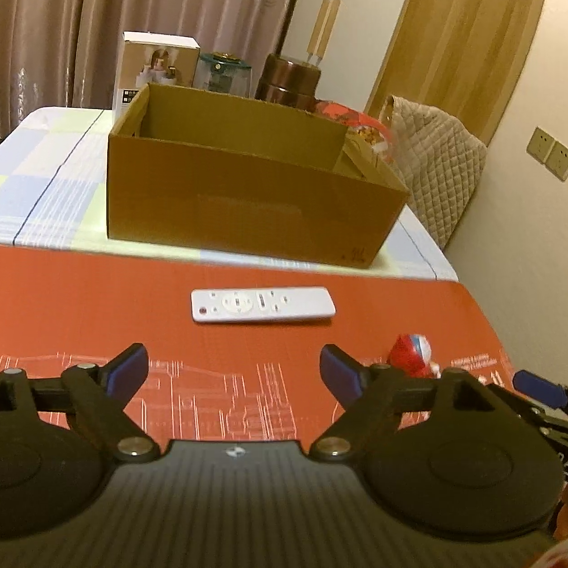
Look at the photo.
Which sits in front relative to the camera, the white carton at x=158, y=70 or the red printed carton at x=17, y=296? red printed carton
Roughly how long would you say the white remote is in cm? 14.8
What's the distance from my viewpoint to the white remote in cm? 33.2
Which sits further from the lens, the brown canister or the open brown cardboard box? brown canister
